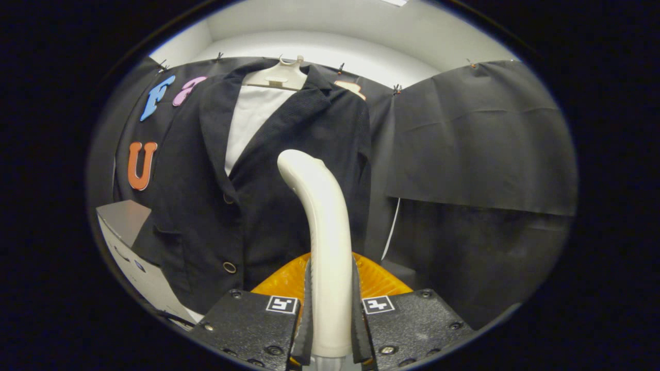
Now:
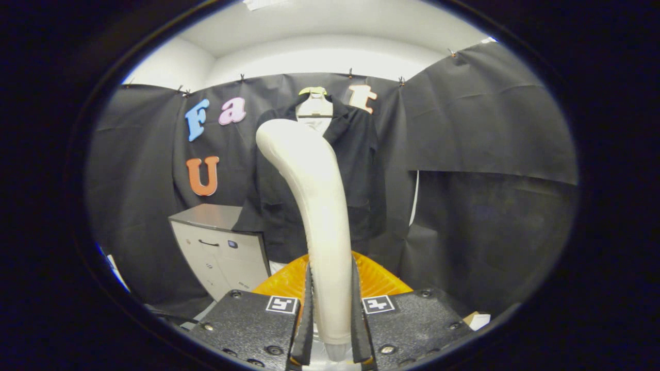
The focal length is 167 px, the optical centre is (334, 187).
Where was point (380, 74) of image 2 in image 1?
[374, 78]
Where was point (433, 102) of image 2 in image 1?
[438, 114]
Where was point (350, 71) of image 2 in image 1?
[342, 66]
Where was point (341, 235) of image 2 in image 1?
moved
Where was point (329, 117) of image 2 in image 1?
[295, 90]
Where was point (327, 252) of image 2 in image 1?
moved
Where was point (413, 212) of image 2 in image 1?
[387, 245]
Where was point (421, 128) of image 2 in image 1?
[415, 143]
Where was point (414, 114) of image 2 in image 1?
[407, 126]
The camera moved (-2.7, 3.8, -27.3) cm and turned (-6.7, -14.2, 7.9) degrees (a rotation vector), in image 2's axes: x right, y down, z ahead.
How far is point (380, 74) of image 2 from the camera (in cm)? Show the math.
Match in image 1: (374, 78)
Lens distortion: too large to triangulate
Depth by eye ≈ 94.1 cm
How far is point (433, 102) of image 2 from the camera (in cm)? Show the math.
Match in image 1: (438, 114)
Lens distortion: too large to triangulate
Depth by eye ≈ 63.4 cm
